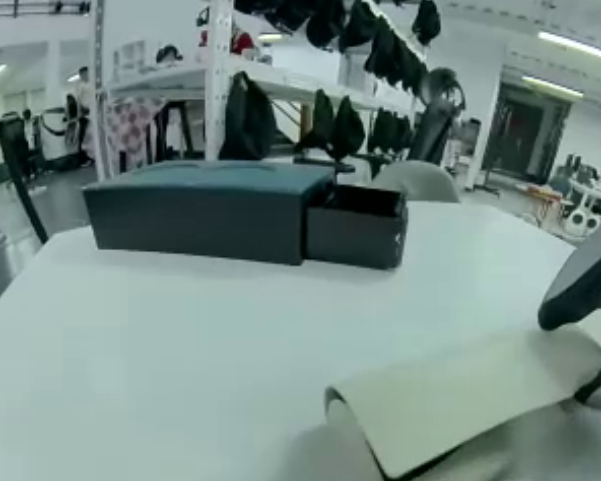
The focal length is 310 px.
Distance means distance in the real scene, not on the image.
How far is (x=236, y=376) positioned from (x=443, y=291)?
0.190 metres

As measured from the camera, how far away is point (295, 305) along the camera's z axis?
23.1cm

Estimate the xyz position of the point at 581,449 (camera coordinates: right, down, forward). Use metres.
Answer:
(0.146, 0.104, 0.091)

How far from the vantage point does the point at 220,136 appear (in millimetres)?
808

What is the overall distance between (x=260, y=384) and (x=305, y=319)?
0.066m

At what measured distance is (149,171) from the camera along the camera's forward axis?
378mm

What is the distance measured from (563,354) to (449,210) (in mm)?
477

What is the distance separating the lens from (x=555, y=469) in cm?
8.4

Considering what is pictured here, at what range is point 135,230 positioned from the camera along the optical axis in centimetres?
32.4

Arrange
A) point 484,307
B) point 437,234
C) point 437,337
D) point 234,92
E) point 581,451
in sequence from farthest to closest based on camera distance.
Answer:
point 234,92, point 437,234, point 484,307, point 437,337, point 581,451

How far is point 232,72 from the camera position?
0.797m

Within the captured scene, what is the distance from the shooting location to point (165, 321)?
0.712ft

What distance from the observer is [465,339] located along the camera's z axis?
0.610 ft

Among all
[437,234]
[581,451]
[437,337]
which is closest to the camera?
[581,451]

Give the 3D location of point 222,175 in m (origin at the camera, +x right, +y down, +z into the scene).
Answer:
(-0.079, -0.067, 0.332)

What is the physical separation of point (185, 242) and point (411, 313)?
0.223 m

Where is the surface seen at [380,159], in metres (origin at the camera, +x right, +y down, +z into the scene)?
(0.420, -0.461, 1.706)

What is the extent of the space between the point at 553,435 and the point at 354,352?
13.0 cm

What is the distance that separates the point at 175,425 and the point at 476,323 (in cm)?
21.4

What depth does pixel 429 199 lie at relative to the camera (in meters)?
1.074

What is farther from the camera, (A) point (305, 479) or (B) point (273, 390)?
(B) point (273, 390)

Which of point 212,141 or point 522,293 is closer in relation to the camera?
point 522,293

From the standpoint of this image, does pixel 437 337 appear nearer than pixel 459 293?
Yes
